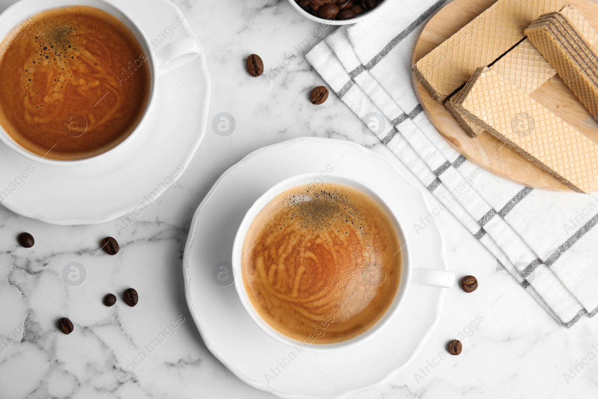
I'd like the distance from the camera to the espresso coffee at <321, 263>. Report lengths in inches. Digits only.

12.5

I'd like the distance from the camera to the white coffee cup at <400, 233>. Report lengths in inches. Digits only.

12.2

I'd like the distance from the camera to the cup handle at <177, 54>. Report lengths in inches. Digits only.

11.3

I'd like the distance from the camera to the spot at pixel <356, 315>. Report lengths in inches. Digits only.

12.6

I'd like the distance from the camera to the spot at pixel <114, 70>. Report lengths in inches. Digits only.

12.1

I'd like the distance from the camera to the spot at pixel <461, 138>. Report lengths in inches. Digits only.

14.0

